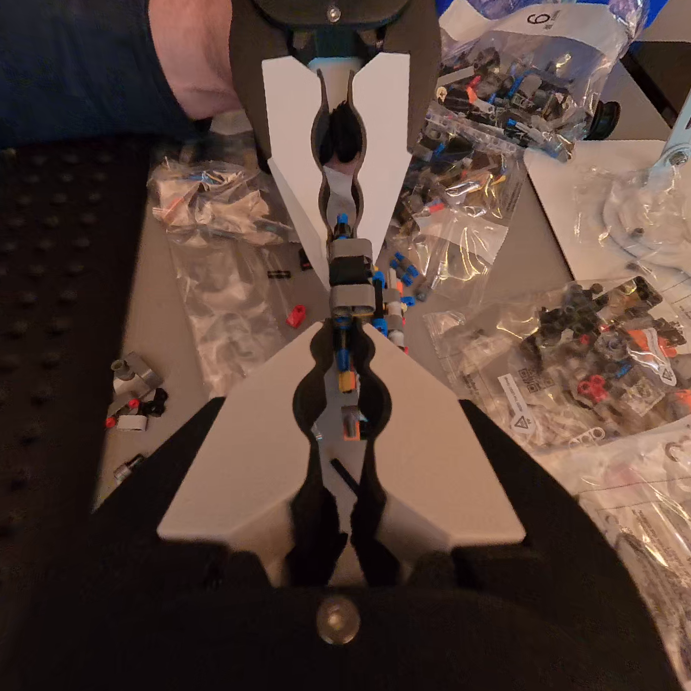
Depth to the point at 681,265, please. 27.8 centimeters.
Depth to the point at 534,113, please. 35.9 centimeters.
Depth to the assembly @ 350,273, please. 13.2 centimeters.
